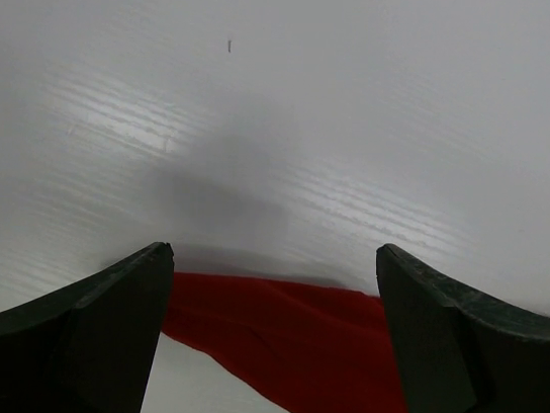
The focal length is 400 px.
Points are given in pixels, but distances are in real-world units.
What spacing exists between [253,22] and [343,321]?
0.533 ft

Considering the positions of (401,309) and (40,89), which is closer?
(401,309)

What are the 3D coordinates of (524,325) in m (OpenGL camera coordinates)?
(0.046, -0.022, -0.070)

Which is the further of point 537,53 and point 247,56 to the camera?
point 537,53

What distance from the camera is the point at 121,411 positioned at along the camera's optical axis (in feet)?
0.35

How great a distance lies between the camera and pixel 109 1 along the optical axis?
188mm

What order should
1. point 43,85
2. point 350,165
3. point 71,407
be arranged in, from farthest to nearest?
point 350,165 > point 43,85 > point 71,407

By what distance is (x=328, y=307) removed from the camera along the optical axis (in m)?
0.21

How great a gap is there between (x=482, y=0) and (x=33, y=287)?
28.8 centimetres

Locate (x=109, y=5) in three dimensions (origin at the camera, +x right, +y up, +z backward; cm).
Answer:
(-7.8, 9.5, -18.8)

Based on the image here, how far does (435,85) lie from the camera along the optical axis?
0.22 metres

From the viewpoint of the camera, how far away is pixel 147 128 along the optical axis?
0.643 feet

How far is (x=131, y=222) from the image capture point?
0.652ft

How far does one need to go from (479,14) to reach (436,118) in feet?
0.22

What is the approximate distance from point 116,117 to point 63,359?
0.14 meters

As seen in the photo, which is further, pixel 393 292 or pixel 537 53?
pixel 537 53

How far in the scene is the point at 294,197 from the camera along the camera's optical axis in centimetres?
21.4

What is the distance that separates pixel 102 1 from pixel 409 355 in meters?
0.20

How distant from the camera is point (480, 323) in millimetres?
72

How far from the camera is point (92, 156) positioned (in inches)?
7.58

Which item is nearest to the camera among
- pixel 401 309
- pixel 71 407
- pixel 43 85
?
pixel 71 407

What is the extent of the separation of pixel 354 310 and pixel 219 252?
0.260 feet

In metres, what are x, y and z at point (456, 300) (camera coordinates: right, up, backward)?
(0.041, -0.021, -0.088)
